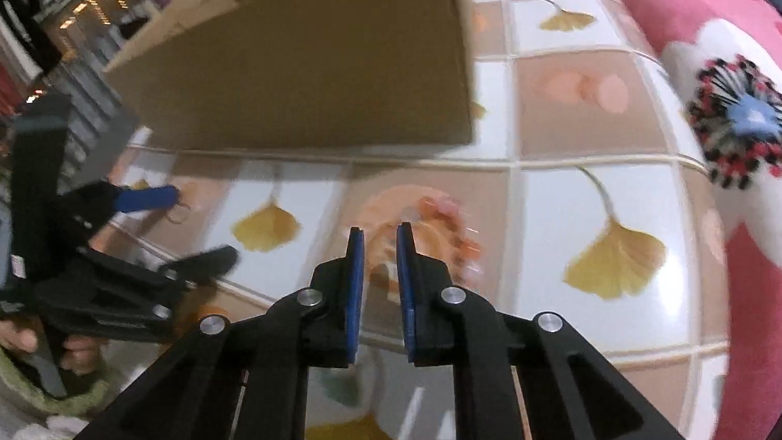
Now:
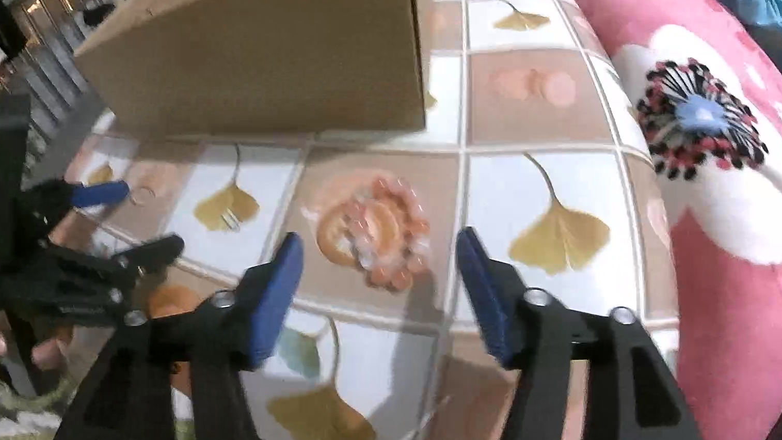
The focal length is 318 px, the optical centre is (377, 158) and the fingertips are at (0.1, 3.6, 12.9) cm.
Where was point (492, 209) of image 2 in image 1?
[546, 230]
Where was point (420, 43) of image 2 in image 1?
[463, 48]
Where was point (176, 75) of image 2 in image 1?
[209, 89]
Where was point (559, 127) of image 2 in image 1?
[613, 136]
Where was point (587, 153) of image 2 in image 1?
[643, 164]
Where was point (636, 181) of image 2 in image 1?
[694, 195]
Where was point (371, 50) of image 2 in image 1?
[410, 57]
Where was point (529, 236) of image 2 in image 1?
[585, 259]
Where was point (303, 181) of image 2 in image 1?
[346, 199]
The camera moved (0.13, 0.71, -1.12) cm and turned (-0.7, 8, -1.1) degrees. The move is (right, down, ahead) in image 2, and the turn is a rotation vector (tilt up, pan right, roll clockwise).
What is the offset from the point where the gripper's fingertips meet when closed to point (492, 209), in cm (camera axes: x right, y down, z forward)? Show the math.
In image 1: (546, 230)
Lens distortion: too large to triangulate
Depth: about 15.2 cm
Right of the camera: about 5.8 cm
Down from the camera: about 2.6 cm
From the fingertips = (right, down, depth) - fingertips = (5.8, 2.6, 15.2) - (0.1, 3.6, 12.9) = (5.7, -1.0, 2.3) cm
Between the fingers? no
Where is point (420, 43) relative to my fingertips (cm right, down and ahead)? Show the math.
In image 1: (463, 48)
Lens distortion: small
Corrected for the turn = (463, 48) rotated by (0.7, -8, 1.1) degrees = (419, 48)
Parallax in y = 48 - 43 = 5 px, too small to triangulate
Depth: about 14.5 cm
Right of the camera: about 2.1 cm
Down from the camera: about -5.5 cm
From the fingertips = (right, down, depth) - fingertips = (2.1, -5.5, 14.5) - (0.1, 3.6, 12.9) = (2.0, -9.1, 1.6) cm
Between the fingers? no
